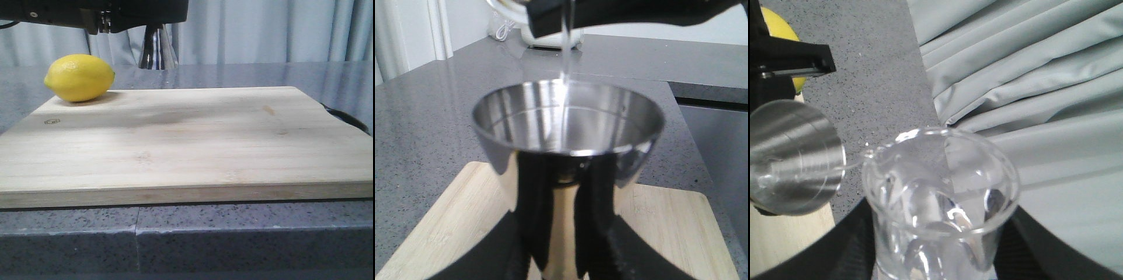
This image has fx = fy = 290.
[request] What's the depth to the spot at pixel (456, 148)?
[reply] 411 mm
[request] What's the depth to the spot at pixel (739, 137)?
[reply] 776 mm
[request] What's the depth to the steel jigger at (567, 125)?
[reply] 99 mm
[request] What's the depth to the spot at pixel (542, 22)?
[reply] 88 mm
